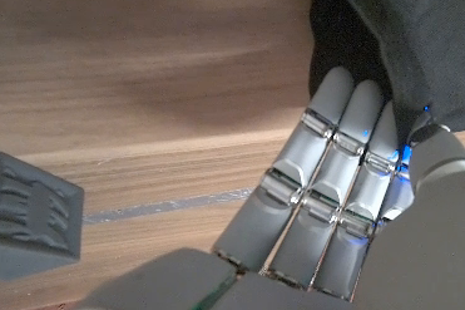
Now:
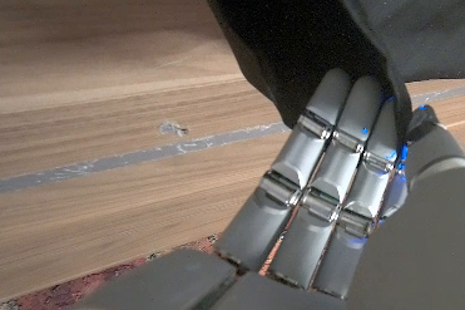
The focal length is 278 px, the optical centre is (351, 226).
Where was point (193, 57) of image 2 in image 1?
hidden
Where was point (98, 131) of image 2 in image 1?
[267, 164]
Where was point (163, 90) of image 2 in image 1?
hidden
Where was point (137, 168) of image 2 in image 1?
hidden
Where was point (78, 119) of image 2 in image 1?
[256, 155]
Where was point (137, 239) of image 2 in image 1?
hidden
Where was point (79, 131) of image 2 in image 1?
[253, 164]
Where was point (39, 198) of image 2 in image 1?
[202, 215]
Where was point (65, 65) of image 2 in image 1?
[267, 110]
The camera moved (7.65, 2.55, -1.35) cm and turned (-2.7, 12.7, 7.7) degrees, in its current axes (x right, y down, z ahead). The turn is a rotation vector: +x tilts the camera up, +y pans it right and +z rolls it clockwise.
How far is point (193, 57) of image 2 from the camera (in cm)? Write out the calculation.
Match in image 1: hidden, so can't triangulate
Depth by eye ≈ 20.4 cm
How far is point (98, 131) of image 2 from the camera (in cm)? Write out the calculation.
Match in image 1: (267, 164)
Lens distortion: small, but non-square pixels can throw off triangulation
Depth by eye ≈ 22.4 cm
